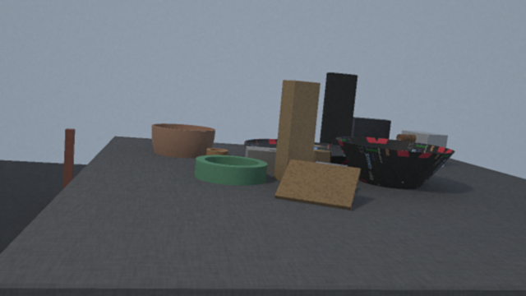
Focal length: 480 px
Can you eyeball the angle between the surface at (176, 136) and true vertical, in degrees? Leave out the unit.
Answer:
4
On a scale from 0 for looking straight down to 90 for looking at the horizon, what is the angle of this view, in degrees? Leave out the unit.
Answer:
83
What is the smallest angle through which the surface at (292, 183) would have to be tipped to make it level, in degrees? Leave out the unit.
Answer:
30
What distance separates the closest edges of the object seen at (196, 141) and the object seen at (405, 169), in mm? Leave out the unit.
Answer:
217
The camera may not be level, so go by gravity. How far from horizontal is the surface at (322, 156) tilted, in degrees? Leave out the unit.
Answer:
89
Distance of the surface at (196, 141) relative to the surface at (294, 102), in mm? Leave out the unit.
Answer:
229
